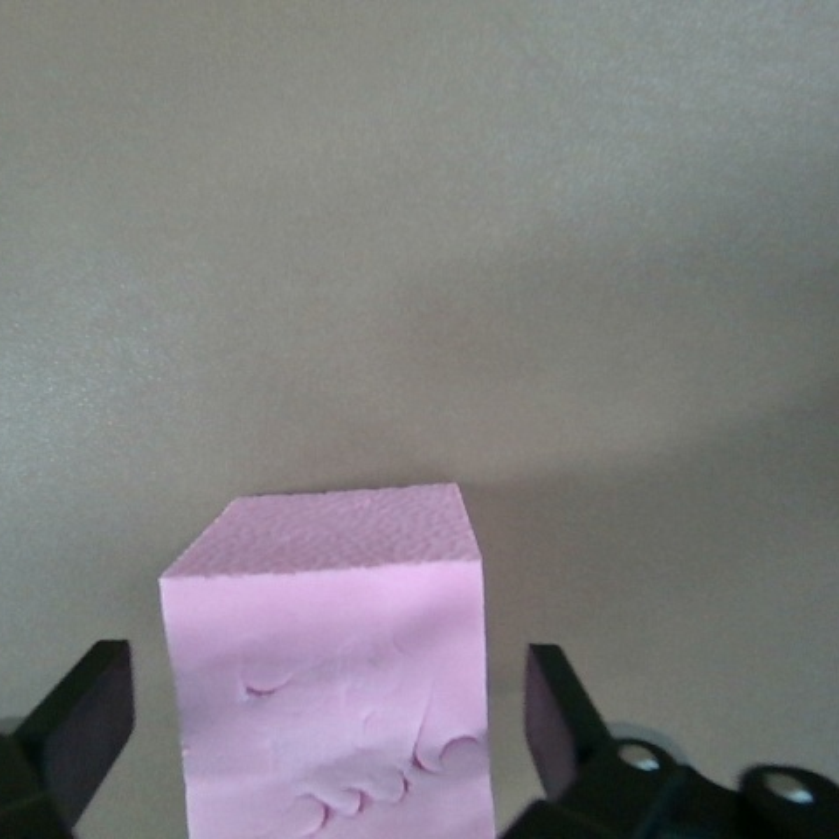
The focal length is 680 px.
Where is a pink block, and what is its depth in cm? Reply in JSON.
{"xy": [324, 619], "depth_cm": 12.1}
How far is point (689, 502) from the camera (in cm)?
17.7
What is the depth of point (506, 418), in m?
0.18
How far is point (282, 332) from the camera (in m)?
0.17
